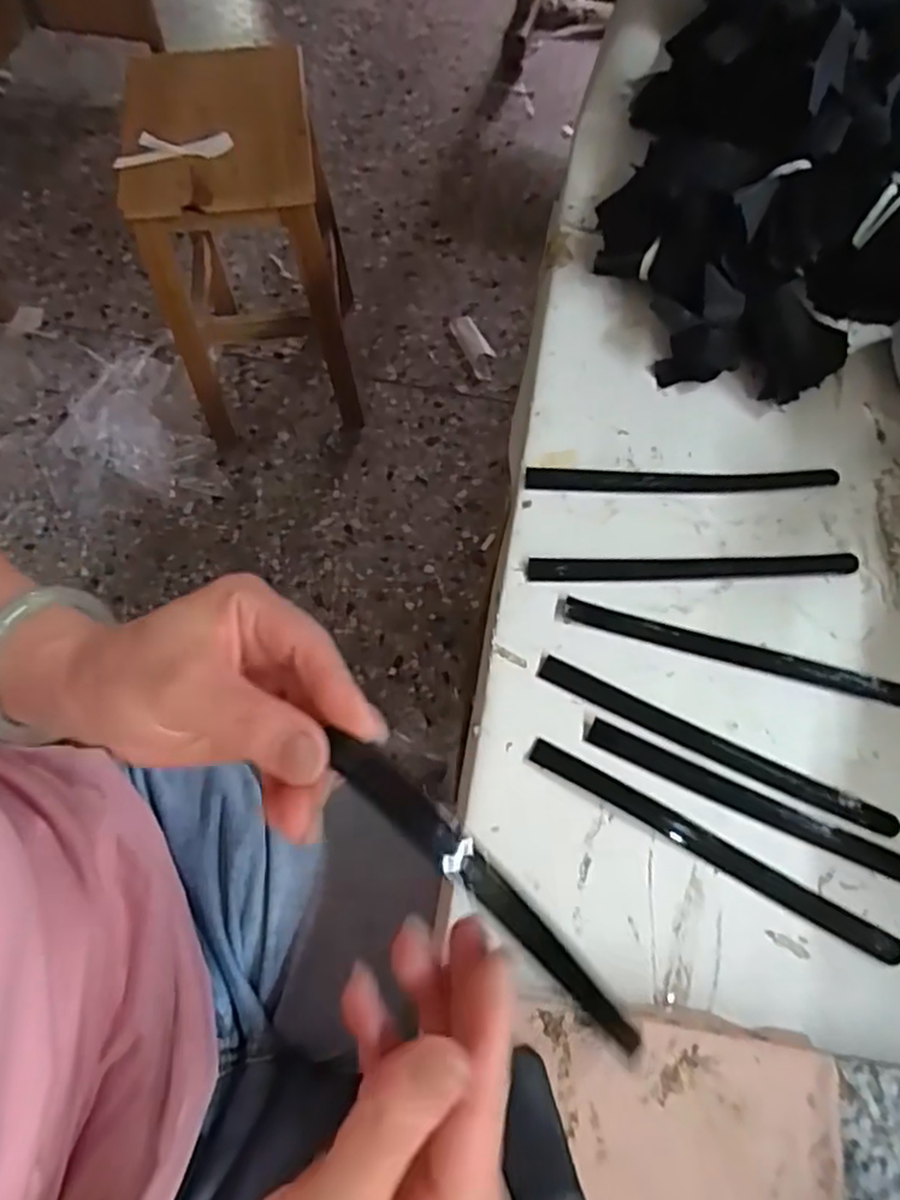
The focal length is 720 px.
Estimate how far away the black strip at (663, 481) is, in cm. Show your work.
Edges: (525, 479), (839, 481)
Real span ~ 18.1 cm
Apparent span = sqrt((839 - 525)**2 + (481 - 479)**2) = 314 px
Depth = focal length * real span / apparent span = 720 * 18.1 / 314 = 41.5 cm
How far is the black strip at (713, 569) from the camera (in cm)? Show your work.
Edges: (525, 571), (858, 567)
Real span ~ 18.1 cm
Apparent span = sqrt((858 - 525)**2 + (571 - 567)**2) = 333 px
Depth = focal length * real span / apparent span = 720 * 18.1 / 333 = 39.1 cm
